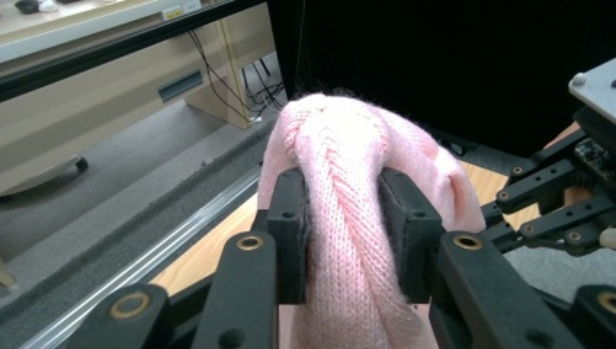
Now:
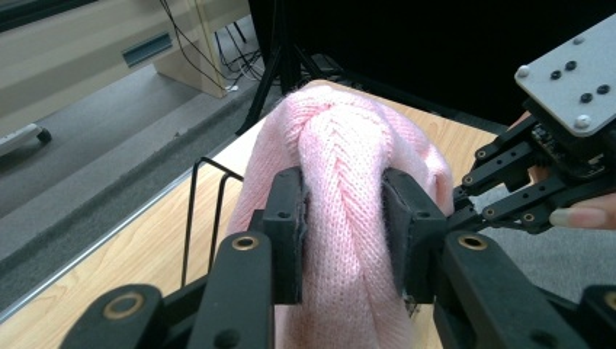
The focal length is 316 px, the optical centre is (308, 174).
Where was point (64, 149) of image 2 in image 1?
[99, 176]
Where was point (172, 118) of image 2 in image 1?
[199, 148]
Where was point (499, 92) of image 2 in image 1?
[520, 126]
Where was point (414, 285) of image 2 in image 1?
on the gripper
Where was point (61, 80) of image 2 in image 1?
[103, 115]
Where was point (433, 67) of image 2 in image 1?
[453, 102]
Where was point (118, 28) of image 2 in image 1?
[156, 67]
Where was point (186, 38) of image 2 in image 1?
[216, 74]
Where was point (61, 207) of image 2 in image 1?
[94, 232]
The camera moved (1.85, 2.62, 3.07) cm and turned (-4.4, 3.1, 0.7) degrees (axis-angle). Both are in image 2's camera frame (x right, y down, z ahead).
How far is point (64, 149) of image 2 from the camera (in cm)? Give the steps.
In image 1: (99, 176)
Lens distortion: small
Without the rotation = (99, 176) rotated by (4.4, -3.1, -0.7) degrees = (73, 154)
Disparity in x = 73 - 64 = 9 px, too small to triangulate
Estimated depth ≈ 142.9 cm
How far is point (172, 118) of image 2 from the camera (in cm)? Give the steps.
In image 1: (199, 148)
Lens distortion: small
Without the rotation = (199, 148) rotated by (4.4, -3.1, -0.7) degrees = (178, 124)
Disparity in x = 178 - 172 = 6 px, too small to triangulate
Estimated depth ≈ 154.2 cm
